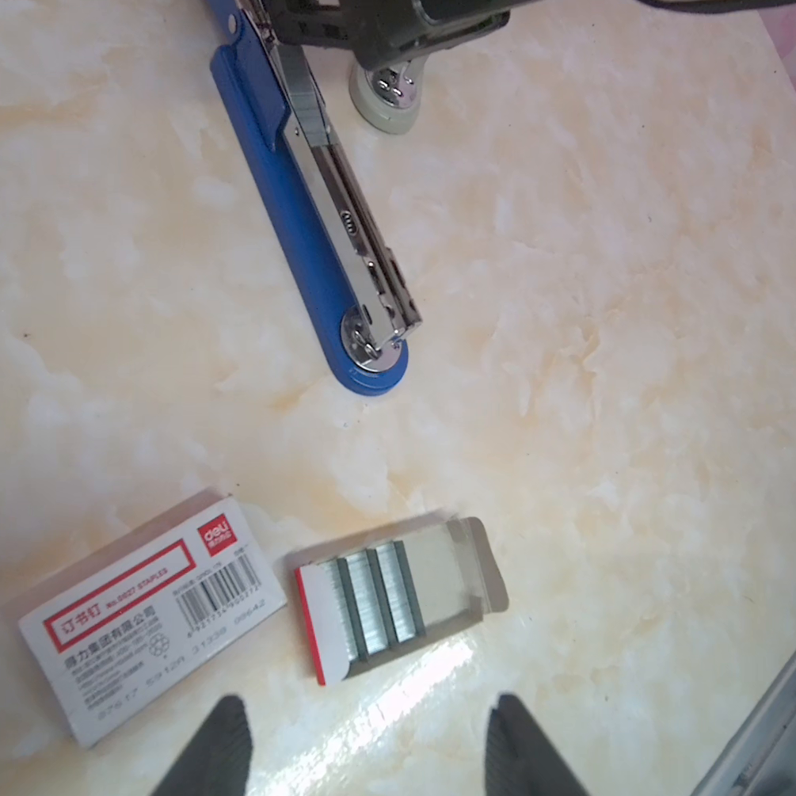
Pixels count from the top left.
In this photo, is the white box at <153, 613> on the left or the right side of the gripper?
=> Left.
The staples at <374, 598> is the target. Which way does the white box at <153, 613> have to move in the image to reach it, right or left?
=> Right.
